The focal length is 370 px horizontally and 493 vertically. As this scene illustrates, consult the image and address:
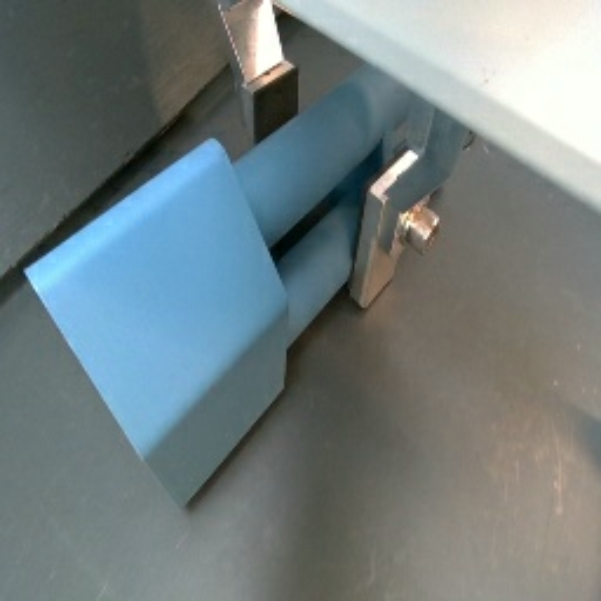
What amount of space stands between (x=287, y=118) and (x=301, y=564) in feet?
0.42

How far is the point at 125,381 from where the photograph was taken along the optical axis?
0.266 feet

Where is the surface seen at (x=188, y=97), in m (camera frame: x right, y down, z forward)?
(-0.052, -0.077, 0.182)

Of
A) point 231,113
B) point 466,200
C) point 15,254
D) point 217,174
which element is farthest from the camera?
point 231,113

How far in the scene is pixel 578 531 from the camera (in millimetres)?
106

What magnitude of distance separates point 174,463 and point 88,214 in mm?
105

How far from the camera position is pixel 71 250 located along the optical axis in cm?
7.4

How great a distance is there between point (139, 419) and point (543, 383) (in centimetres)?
12.9

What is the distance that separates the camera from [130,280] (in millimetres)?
79

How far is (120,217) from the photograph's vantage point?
0.257ft

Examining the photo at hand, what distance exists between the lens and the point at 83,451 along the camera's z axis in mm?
117

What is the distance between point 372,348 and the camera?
5.21 inches

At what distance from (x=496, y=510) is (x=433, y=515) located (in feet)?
0.06

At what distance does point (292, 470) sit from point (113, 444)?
5.8 centimetres

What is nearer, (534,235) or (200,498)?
(200,498)

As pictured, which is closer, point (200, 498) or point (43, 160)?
point (200, 498)

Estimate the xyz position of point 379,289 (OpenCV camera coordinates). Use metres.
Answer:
(0.032, -0.004, 0.139)

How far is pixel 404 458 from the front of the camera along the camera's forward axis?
0.12 meters

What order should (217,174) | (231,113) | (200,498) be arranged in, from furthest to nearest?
1. (231,113)
2. (200,498)
3. (217,174)

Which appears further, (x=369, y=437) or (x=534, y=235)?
(x=534, y=235)

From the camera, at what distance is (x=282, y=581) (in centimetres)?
10.1

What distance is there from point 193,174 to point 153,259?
17 mm

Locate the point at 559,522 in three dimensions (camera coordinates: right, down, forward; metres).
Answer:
(0.078, 0.048, 0.107)
